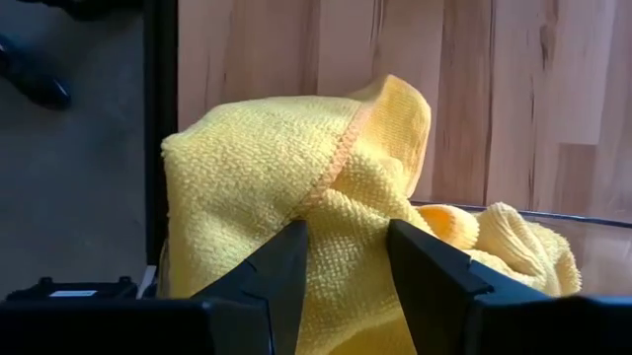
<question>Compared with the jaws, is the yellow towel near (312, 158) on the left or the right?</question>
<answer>Left</answer>
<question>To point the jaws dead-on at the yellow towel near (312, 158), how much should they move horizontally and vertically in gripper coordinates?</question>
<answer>Left: 0.6 in / up: 0.9 in</answer>
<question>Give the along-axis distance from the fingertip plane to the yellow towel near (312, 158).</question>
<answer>0.5 in</answer>
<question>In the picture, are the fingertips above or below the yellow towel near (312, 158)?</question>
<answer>Below</answer>
